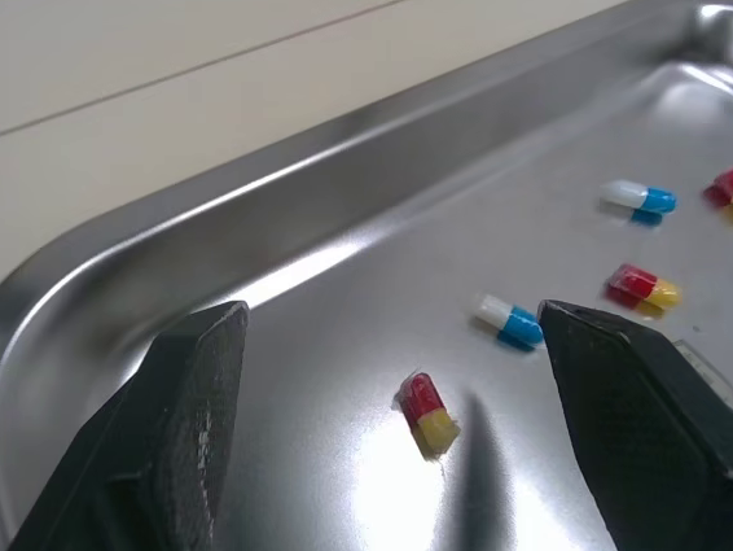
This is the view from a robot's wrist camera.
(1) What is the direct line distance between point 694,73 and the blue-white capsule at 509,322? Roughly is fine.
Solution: 165 mm
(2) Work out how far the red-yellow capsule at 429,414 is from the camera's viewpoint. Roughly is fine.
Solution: 116 mm
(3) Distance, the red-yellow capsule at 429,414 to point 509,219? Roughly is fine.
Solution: 72 mm
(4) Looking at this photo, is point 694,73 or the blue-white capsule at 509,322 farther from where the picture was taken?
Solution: point 694,73
